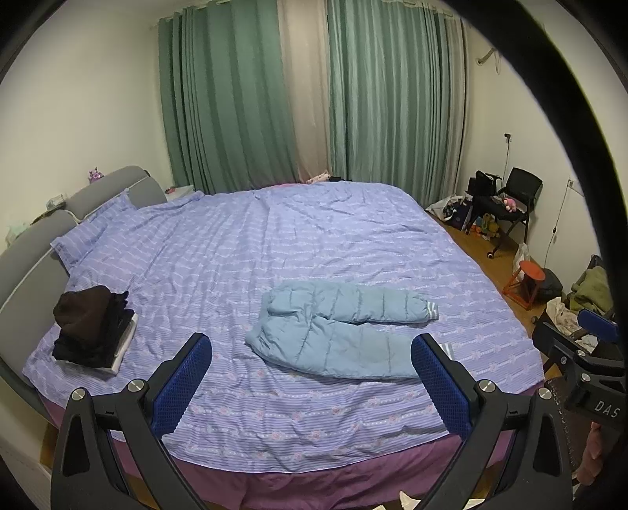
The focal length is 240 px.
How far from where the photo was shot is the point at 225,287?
0.744 meters

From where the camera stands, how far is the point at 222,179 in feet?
7.601

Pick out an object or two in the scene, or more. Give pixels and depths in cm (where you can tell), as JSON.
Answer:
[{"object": "purple striped bedcover", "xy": [275, 243], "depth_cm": 93.7}, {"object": "grey headboard", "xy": [35, 259]}]

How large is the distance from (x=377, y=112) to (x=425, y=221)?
1.463m

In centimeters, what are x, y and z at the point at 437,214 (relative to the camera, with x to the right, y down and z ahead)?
(136.1, -54.9, 232.3)

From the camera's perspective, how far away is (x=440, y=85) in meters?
1.694

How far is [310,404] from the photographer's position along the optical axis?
0.443 m

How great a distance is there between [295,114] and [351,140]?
592mm

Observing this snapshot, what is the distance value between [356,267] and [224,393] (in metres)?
0.561

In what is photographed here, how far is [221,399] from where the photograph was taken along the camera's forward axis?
448mm

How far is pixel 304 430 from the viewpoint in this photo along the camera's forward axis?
1.308 feet

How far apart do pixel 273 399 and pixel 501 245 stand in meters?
2.461

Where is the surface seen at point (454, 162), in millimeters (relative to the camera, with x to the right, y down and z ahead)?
(1597, -1156, 2190)

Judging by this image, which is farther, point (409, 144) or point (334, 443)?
point (409, 144)

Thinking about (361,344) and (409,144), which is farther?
(409,144)

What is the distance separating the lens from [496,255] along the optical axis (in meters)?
1.747

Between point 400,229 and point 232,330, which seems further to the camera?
point 400,229

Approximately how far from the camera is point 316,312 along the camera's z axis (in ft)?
2.006
